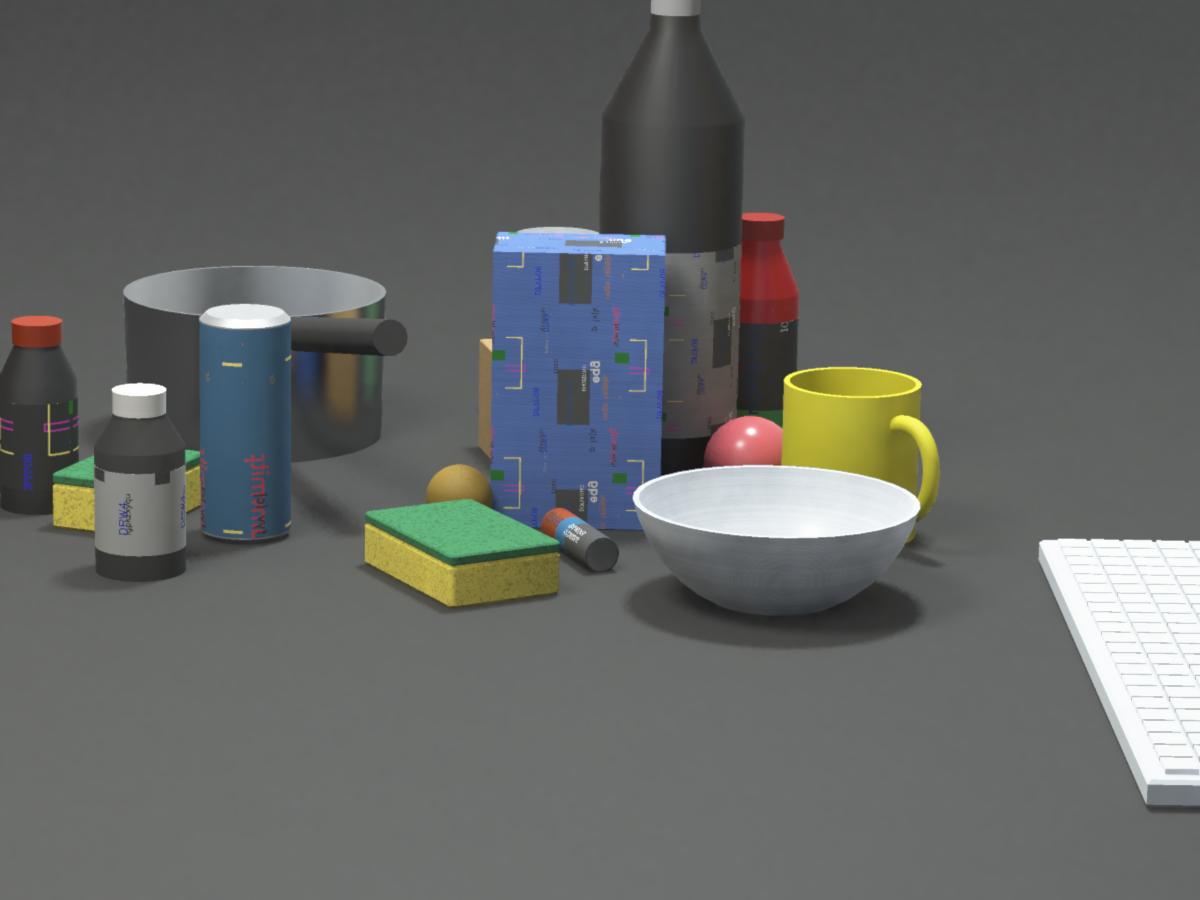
Distance of the can near (245, 423) relative to the battery near (580, 540)? Answer in a sentence.
The battery near (580, 540) and the can near (245, 423) are 0.7 ft apart.

Is the camera more than 20 ft away from the surface at (185, 410)? True or false?
false

The surface at (1141, 254) to the box near (576, 374), how far? Answer in a sentence.
As the crow flies, the surface at (1141, 254) to the box near (576, 374) is 3.4 ft.

distance the bottle near (36, 416) and the surface at (881, 844)
Answer in a sentence.
Taking depth into account, the bottle near (36, 416) and the surface at (881, 844) are 2.4 ft apart.

The can near (245, 423) is how far from the camera? Answer in a sentence.
The camera sees the can near (245, 423) at a depth of 7.2 ft.

